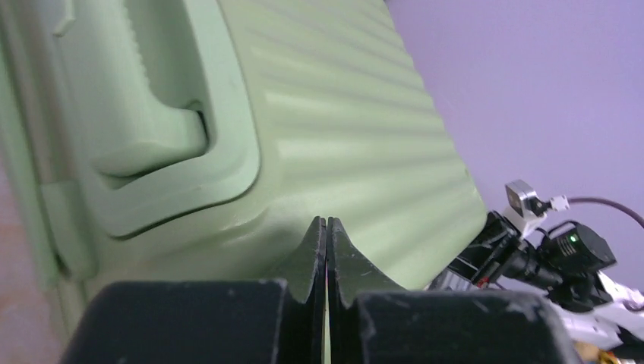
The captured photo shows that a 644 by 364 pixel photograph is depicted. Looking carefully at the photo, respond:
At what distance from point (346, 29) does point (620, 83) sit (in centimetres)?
70.4

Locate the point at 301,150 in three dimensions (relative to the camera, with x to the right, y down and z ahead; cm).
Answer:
(-1.5, -1.9, 19.6)

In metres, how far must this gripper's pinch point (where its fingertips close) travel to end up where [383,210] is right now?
0.10

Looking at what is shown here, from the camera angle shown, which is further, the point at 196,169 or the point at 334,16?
the point at 334,16

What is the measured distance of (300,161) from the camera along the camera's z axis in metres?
0.19

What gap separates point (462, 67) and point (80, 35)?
86.7cm

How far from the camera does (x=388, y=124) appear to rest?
0.31 metres

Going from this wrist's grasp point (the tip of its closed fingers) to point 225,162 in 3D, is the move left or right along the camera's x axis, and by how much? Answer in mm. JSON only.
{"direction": "left", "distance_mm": 41}

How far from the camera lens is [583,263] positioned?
17.33 inches

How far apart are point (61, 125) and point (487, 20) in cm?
89.0

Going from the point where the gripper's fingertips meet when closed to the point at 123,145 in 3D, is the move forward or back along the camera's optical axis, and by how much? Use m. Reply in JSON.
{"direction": "back", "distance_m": 0.031}

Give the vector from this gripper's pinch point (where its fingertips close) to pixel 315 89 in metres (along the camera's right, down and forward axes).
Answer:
(-0.009, -0.086, 0.087)

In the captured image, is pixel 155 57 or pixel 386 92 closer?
pixel 155 57

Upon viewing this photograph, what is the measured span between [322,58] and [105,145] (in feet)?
0.61

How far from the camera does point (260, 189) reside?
0.14 meters

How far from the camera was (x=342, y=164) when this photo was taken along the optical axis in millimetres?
223

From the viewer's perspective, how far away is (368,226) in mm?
214

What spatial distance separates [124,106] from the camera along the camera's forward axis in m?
0.12

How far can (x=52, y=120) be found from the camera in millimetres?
128

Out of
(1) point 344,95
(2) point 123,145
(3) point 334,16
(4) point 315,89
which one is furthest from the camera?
(3) point 334,16

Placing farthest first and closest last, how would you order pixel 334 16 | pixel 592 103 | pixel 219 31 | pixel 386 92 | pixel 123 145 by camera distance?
1. pixel 592 103
2. pixel 386 92
3. pixel 334 16
4. pixel 219 31
5. pixel 123 145

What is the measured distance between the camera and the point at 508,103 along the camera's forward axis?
804mm

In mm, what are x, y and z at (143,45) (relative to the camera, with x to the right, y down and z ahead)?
(-76, -57, 134)

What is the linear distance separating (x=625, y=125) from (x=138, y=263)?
3.081 feet

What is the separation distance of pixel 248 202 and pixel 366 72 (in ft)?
0.76

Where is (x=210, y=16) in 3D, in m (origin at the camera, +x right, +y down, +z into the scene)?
(-0.052, -0.074, 0.146)

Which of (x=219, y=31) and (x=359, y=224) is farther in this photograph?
(x=359, y=224)
